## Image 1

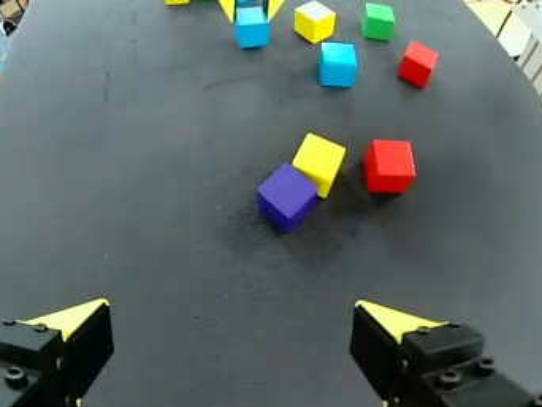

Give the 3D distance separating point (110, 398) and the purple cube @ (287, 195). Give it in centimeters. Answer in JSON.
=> {"value_cm": 19.3}
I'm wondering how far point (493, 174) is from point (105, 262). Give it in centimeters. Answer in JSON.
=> {"value_cm": 34.1}
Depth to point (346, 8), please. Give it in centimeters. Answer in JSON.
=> {"value_cm": 34.6}
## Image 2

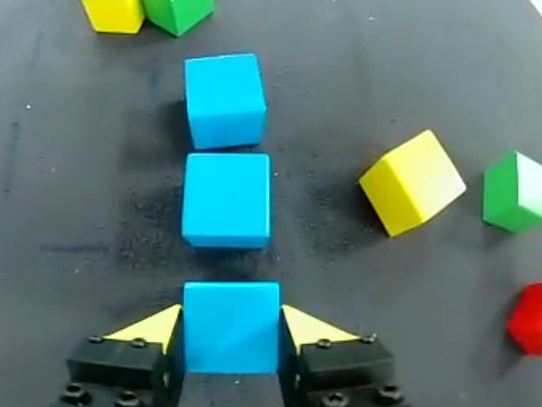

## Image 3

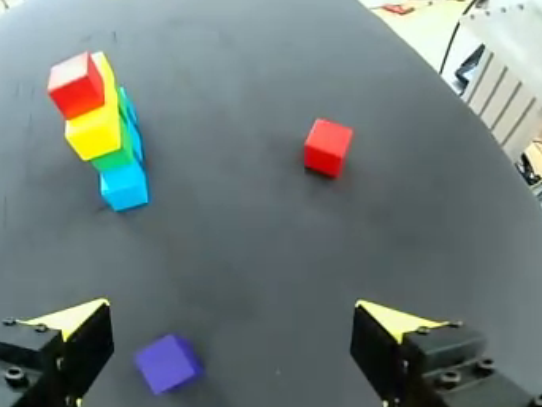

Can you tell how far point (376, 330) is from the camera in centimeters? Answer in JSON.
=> {"value_cm": 9.7}
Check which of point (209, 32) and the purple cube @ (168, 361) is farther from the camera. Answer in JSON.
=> {"value": "point (209, 32)"}
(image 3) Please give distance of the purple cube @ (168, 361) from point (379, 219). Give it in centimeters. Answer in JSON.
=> {"value_cm": 18.4}
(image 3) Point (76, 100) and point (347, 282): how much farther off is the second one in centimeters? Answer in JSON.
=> {"value_cm": 5.0}
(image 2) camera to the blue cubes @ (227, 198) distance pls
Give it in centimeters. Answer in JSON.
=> {"value_cm": 11.4}
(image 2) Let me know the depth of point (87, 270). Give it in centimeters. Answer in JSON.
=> {"value_cm": 12.8}
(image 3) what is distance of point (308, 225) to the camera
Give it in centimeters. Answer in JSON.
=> {"value_cm": 25.3}
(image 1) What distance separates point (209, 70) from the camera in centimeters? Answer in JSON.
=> {"value_cm": 30.5}
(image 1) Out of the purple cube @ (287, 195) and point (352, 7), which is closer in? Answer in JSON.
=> {"value": "purple cube @ (287, 195)"}
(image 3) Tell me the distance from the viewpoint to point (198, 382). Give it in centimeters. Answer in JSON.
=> {"value_cm": 20.0}
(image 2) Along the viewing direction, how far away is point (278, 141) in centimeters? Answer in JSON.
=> {"value_cm": 15.3}
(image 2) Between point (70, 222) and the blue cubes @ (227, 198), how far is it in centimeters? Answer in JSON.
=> {"value_cm": 7.9}
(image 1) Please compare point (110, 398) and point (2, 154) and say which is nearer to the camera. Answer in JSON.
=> {"value": "point (110, 398)"}
